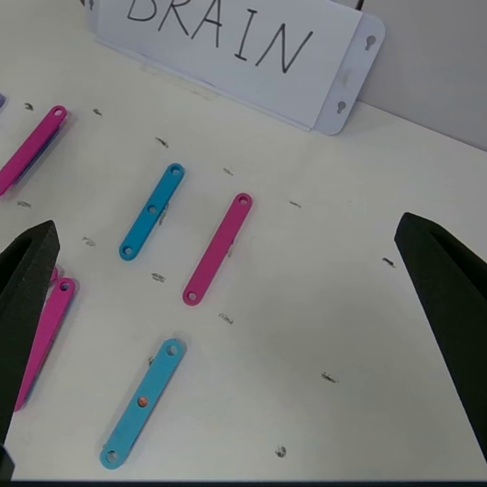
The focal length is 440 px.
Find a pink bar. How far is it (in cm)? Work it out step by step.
Position in the image: (230, 225)
Edge pixels: (188, 304), (247, 194)
Apparent size = sqrt((247 - 188)^2 + (304 - 194)^2) = 125 px
True size: about 12.9 cm
Depth = focal length * true size / apparent size = 440 * 12.9 / 125 = 45.4 cm
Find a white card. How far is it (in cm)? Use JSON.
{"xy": [230, 55], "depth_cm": 48.1}
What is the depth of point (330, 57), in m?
0.432
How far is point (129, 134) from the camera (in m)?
0.498
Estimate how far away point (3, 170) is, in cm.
47.5
